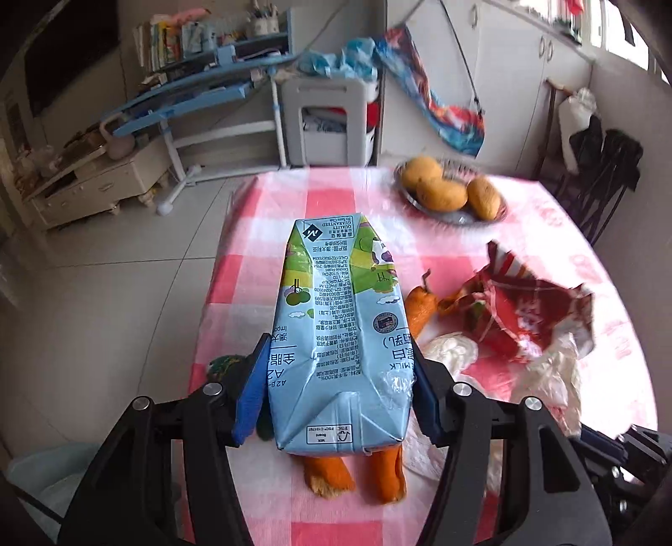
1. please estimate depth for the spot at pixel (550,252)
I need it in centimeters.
Close to 24.3 cm.
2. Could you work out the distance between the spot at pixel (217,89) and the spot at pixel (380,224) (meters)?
0.756 m or so.
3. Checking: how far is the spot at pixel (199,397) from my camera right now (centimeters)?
7.0 cm from the camera.
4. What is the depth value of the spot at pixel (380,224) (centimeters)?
About 26.9 cm.
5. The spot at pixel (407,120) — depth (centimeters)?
Looks like 93.4 cm.
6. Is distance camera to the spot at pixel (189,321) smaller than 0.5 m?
no
